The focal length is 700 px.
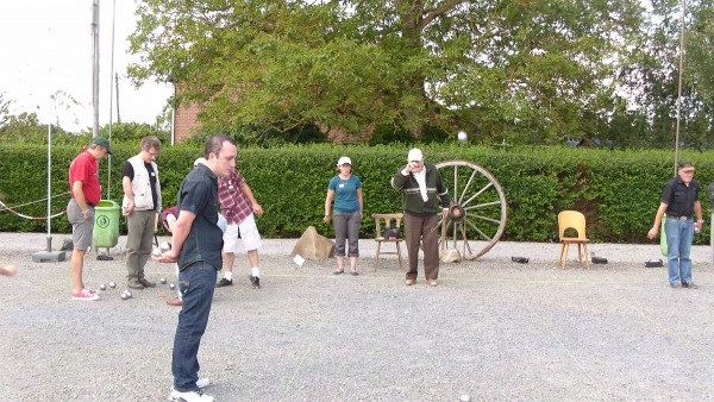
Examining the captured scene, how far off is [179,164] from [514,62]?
841 centimetres

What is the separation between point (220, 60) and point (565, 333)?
12.4 metres

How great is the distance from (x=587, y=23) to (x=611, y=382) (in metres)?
14.9

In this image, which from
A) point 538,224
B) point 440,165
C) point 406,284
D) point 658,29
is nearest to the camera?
point 406,284

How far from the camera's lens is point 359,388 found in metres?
4.61

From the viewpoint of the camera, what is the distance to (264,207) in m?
14.2

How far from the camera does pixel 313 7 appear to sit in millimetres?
16297

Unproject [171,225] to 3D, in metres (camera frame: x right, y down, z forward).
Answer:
(-1.30, 0.17, 4.88)

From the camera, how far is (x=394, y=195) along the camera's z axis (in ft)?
46.1

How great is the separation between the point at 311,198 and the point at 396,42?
5.01 metres

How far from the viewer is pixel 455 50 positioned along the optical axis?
52.2 ft

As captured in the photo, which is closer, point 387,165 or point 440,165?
point 440,165

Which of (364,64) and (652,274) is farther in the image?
(364,64)

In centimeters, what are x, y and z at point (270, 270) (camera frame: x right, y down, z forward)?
(-127, 102, 1025)

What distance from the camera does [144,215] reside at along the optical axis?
8.09m

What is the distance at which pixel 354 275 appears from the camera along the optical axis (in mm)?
9750

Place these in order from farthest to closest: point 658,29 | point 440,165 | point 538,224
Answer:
point 658,29 → point 538,224 → point 440,165

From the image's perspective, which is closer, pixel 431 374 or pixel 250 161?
pixel 431 374

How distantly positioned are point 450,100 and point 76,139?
44.3 feet

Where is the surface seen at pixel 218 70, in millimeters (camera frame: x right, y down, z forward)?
(-3276, -3079, 16453)

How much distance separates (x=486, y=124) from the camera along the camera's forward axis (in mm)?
16891

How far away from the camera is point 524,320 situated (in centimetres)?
682

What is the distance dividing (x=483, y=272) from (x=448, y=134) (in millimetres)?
7939
